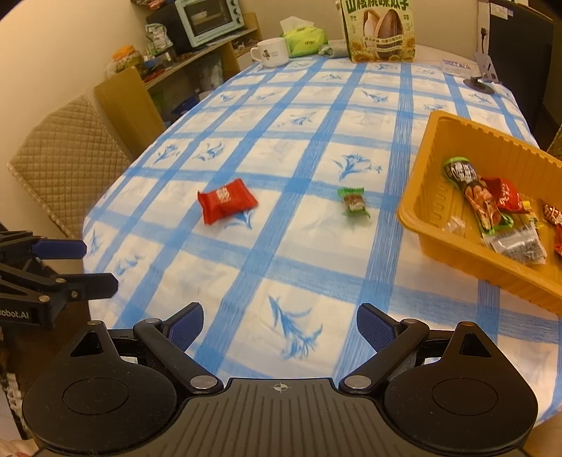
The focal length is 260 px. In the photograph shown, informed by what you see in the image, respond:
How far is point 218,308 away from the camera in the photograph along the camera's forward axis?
0.25 metres

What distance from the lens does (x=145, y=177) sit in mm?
434

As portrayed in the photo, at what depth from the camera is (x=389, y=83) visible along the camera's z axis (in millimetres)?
464

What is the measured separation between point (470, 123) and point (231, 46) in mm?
1317

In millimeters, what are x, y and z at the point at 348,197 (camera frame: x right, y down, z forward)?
(75, -50, 278)

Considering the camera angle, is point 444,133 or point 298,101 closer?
point 444,133

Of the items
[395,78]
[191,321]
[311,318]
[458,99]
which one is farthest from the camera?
[395,78]

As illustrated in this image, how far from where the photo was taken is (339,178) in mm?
318

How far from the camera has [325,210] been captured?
29.2cm

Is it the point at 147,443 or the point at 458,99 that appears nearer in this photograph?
the point at 147,443

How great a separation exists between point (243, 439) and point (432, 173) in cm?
28.9

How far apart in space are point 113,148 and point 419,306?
3.918 feet

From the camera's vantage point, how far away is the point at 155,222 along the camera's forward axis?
35.0cm

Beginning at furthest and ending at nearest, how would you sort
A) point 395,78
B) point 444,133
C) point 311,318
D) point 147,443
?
point 395,78
point 444,133
point 311,318
point 147,443

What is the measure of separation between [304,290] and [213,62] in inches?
56.34

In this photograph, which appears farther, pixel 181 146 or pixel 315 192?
pixel 181 146

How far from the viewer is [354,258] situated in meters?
0.25

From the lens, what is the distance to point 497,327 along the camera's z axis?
17.1cm

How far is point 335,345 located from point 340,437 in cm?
17.7

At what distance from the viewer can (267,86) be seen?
558 millimetres

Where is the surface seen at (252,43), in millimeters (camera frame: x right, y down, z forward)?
(-166, -1185, 1224)

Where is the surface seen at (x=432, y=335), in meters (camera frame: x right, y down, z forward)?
(0.054, 0.033, 0.079)

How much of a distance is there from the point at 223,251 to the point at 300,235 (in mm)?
87
